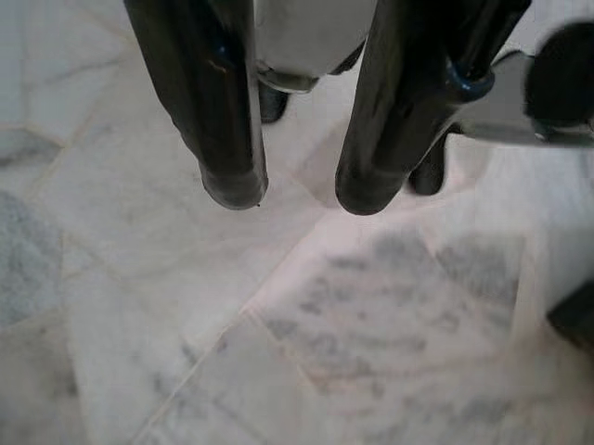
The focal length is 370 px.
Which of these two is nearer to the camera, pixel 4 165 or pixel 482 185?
pixel 4 165

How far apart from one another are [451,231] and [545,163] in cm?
22.2

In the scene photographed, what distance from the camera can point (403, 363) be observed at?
26.80 inches

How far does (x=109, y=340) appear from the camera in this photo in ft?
2.00

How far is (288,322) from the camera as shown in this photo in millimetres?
642

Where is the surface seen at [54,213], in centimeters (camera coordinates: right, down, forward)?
(-39.4, -1.1, 58.2)

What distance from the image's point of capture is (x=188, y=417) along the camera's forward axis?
63.9 centimetres

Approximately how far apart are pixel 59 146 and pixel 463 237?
697mm

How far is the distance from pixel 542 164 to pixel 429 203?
0.769ft

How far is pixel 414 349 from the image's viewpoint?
68.1cm

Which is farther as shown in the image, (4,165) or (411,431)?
(411,431)

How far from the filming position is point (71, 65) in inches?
21.95

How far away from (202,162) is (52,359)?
698 millimetres

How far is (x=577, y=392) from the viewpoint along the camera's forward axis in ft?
2.59

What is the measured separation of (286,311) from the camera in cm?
64.0

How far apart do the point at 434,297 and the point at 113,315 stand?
561 millimetres

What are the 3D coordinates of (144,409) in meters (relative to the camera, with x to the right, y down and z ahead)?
(-0.270, 0.324, 0.628)

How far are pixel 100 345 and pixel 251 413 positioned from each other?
11.18 inches

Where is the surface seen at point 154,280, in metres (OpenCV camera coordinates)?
(-0.244, 0.099, 0.611)

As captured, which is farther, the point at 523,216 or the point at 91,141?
the point at 523,216

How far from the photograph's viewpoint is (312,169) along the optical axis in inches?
24.39
